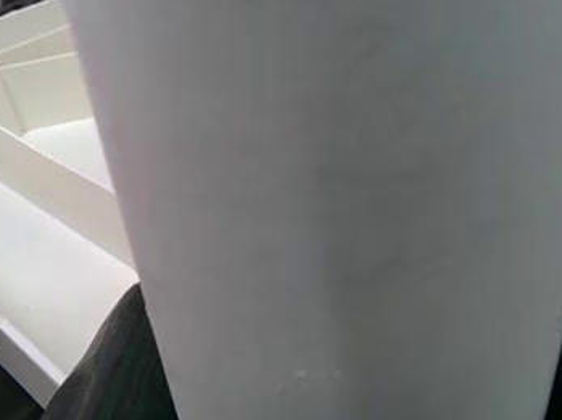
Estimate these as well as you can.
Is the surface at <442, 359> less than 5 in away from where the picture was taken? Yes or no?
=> yes
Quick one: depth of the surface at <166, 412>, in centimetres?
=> 6.1 cm
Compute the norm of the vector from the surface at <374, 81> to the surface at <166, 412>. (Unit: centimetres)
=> 3.5 cm
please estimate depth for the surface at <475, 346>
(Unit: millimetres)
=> 53 mm
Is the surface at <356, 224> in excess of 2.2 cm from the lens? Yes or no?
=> yes
